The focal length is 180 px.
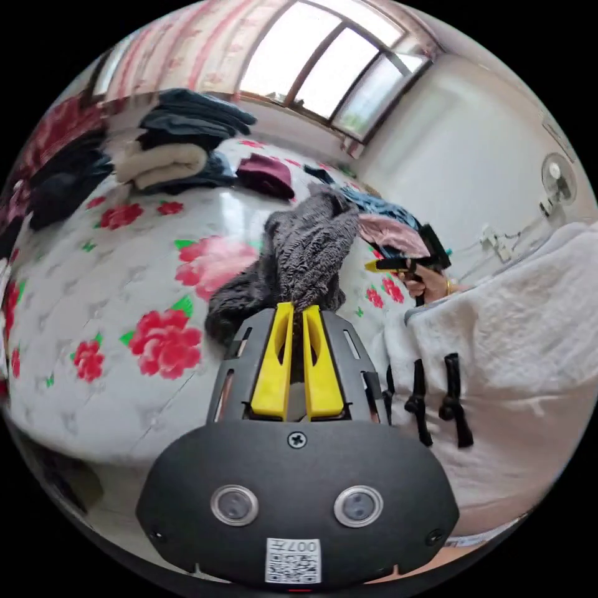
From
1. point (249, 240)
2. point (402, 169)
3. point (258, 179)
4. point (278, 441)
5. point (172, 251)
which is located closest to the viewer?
point (278, 441)

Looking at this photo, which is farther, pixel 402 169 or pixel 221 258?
pixel 402 169

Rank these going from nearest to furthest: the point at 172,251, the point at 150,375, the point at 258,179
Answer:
the point at 150,375 < the point at 172,251 < the point at 258,179

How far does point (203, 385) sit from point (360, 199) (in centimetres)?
146.9

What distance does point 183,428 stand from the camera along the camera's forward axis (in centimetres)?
20.0

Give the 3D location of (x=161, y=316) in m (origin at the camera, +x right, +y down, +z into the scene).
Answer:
(-0.275, 0.025, 0.281)

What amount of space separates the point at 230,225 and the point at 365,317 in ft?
1.751

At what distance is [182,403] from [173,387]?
3.1 centimetres

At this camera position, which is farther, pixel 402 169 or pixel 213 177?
pixel 402 169

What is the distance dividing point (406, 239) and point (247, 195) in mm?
899

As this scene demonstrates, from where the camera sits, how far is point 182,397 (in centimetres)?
22.8

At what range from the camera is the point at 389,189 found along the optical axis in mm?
1709

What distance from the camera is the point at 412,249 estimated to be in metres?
0.886

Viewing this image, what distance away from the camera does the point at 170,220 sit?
1.346ft

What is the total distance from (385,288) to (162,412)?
2.784 ft

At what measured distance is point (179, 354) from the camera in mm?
265

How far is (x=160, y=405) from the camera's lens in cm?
20.2

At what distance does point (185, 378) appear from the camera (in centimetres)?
24.8

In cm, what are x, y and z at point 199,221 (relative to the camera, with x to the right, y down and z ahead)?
(-31.3, -25.4, 45.7)

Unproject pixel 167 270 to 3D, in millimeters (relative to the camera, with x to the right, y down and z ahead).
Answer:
(-308, -76, 334)

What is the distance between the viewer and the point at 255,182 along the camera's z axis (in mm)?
672

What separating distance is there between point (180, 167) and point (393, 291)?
3.364 feet

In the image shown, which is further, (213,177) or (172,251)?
(213,177)
